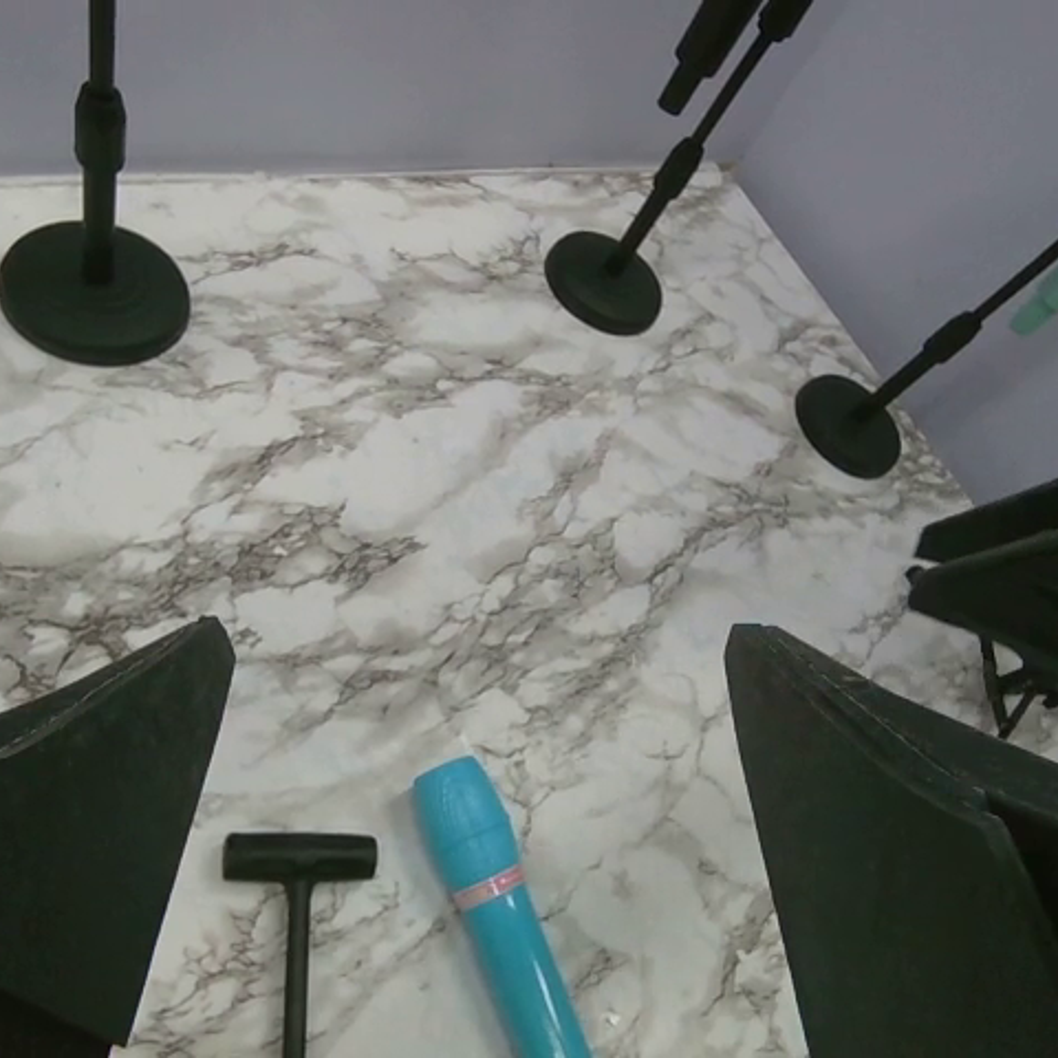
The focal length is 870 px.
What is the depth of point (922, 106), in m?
0.808
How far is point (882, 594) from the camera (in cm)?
70.5
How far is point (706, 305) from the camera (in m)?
0.806
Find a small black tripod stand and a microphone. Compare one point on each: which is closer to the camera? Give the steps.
Small black tripod stand: pixel (89, 292), depth: about 52.5 cm
Microphone: pixel (461, 816), depth: about 43.2 cm
Depths: 43.2 < 52.5
Closer to the camera: microphone
